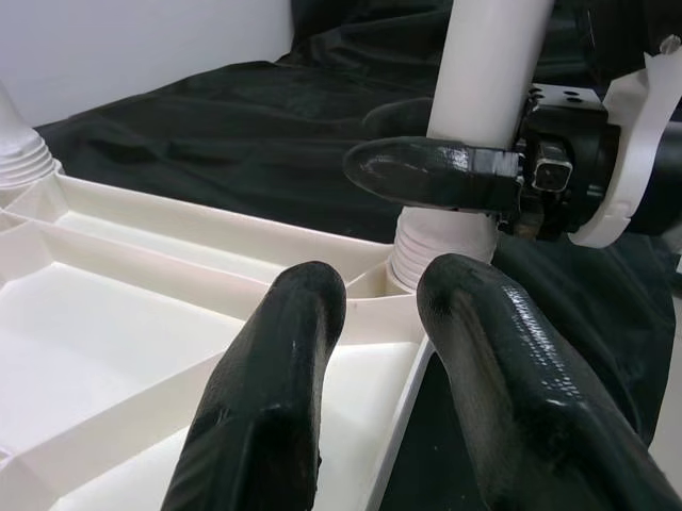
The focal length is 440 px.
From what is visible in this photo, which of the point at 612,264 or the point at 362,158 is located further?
the point at 612,264

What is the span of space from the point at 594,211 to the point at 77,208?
344 millimetres

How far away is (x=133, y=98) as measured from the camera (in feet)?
1.86

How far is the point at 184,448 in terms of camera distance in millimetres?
61

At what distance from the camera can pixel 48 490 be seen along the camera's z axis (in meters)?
0.17

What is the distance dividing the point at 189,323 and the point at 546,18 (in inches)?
8.72

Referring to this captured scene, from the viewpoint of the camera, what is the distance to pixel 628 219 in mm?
165

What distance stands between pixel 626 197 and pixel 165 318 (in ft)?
0.77

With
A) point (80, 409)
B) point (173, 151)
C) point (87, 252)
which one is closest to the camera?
point (80, 409)

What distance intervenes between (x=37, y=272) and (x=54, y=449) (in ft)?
0.57

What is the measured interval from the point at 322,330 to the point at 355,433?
12.1cm

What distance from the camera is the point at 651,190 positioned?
0.522 feet

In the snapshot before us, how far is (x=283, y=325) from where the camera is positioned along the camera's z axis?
0.231 feet

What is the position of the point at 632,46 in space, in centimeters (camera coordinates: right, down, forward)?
(8.7, -6.4, 13.2)

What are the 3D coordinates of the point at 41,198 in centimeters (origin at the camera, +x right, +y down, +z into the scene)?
(-22.7, -4.2, 31.9)

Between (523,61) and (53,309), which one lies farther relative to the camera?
(53,309)

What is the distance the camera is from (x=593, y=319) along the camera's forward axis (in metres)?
0.28

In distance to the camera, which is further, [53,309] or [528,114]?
[53,309]

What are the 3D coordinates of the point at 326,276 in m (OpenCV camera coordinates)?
(-0.004, 0.005, 0.092)

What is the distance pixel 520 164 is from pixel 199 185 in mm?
298

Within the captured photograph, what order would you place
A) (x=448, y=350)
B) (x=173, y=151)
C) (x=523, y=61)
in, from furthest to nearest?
1. (x=173, y=151)
2. (x=523, y=61)
3. (x=448, y=350)

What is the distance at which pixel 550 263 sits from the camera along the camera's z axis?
1.003 ft

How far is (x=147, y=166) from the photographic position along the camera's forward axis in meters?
0.42
